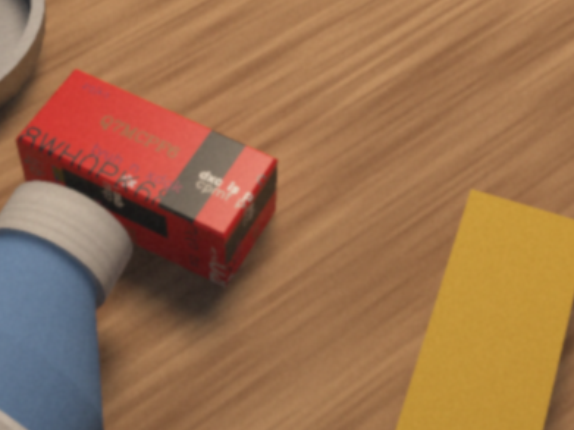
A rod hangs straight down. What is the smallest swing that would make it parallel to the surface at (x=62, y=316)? Approximately 39 deg
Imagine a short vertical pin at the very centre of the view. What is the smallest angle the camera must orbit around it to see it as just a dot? Approximately 33 deg
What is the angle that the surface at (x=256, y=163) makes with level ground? Approximately 0 deg
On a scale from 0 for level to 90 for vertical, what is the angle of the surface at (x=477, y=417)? Approximately 0 deg
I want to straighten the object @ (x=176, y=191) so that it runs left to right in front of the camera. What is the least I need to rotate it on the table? Approximately 28 deg
